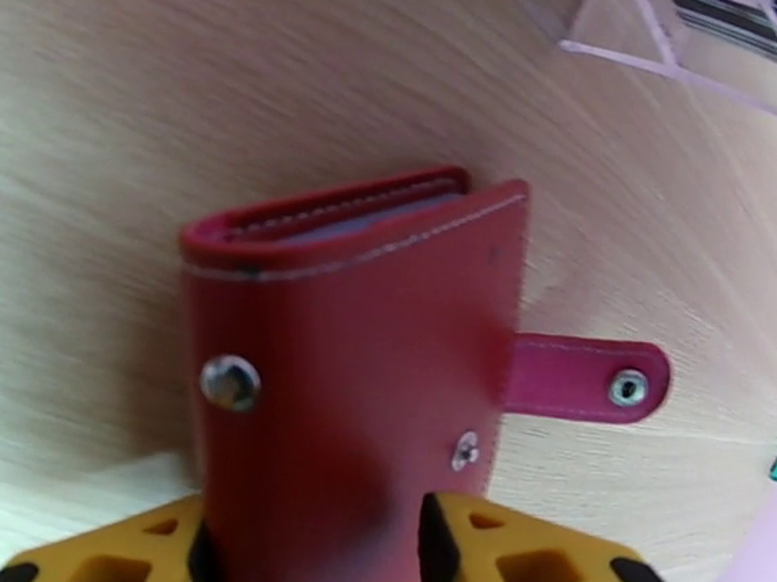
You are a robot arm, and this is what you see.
Input: Which border of the image, right or left, is farther from the rack near 620,18?
Output: left
Input: For the quickest grab of the rack near 620,18, should the gripper parked at the right or left edge of the picture be used?
Output: right
